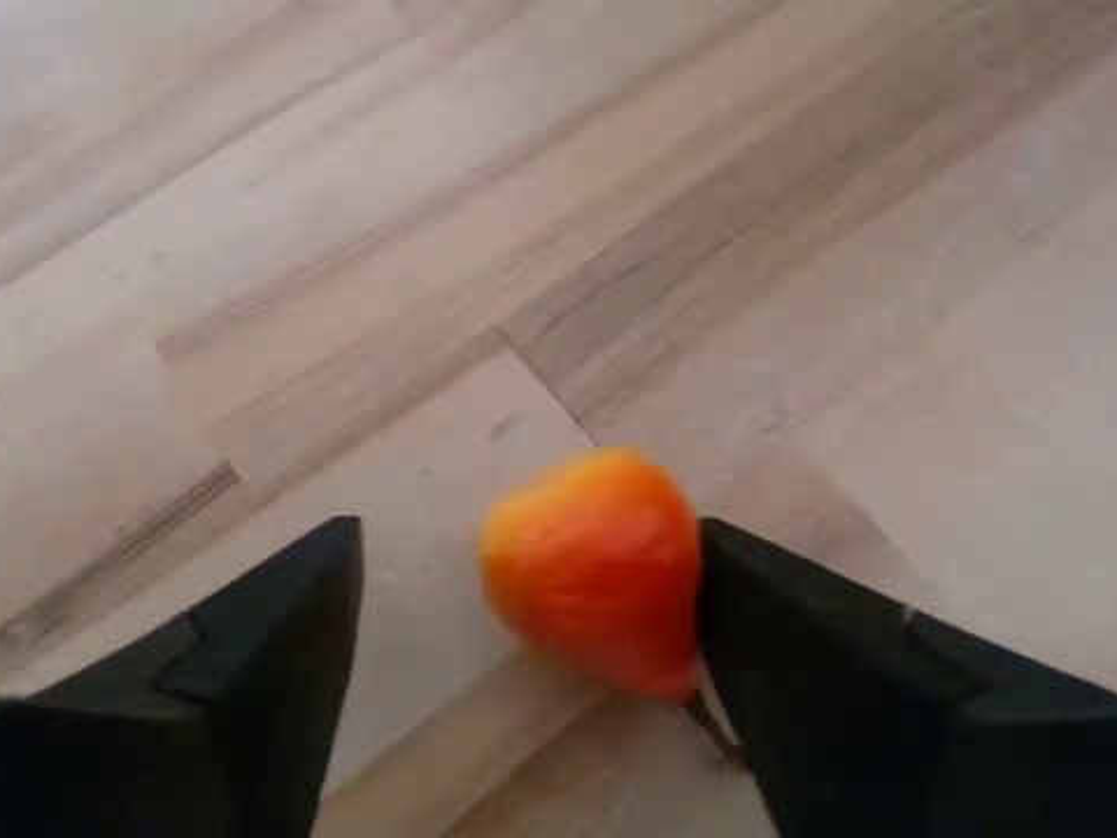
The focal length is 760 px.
Teleop here, how wide is the small orange-red fruit at (601, 571) so I can set the jaws? Answer: The real-world width of the small orange-red fruit at (601, 571) is close to 1.1 in.
Quick one: depth of the small orange-red fruit at (601, 571)? Answer: The small orange-red fruit at (601, 571) lies at roughly 3.9 in from the camera.
